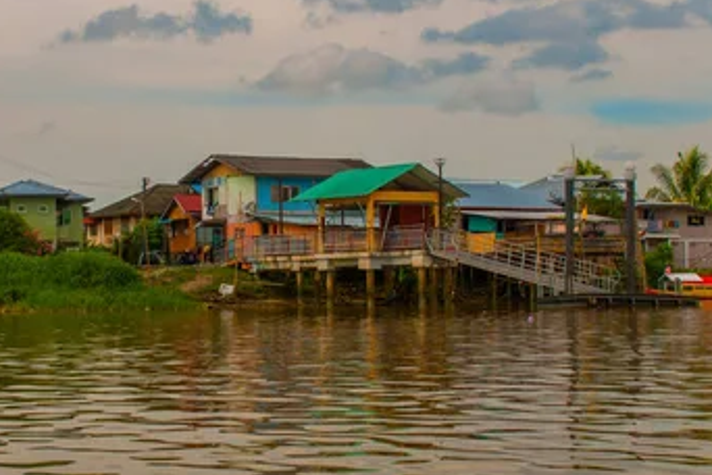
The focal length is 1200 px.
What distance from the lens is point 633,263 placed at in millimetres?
39678

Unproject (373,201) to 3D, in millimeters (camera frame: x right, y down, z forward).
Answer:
(658, -1377, 45369)

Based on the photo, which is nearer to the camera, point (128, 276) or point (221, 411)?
point (221, 411)

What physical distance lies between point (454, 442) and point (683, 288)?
3610 centimetres

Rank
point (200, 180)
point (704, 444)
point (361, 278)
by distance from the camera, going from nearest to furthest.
point (704, 444) → point (361, 278) → point (200, 180)

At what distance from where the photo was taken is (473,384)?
54.5 ft

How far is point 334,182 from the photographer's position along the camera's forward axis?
48.6m

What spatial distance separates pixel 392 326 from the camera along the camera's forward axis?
32.4 metres

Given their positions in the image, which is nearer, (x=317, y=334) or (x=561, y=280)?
(x=317, y=334)

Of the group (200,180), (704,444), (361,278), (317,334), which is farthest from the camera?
(200,180)

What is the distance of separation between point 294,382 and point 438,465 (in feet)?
23.6

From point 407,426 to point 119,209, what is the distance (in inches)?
2422

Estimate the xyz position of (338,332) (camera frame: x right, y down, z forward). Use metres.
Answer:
(-0.45, 2.35, 29.79)

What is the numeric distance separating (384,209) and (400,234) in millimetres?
6398

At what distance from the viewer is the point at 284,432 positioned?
39.9 ft

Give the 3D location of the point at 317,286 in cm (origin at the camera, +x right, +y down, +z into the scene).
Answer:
(-151, 192, 4685)

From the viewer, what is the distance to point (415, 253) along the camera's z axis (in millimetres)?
43336

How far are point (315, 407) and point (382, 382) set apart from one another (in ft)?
9.90

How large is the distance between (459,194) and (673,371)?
31.3 m

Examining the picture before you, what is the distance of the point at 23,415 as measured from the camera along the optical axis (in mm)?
13509

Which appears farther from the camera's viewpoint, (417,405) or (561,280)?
(561,280)

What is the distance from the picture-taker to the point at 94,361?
20.9m

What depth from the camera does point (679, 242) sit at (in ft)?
186
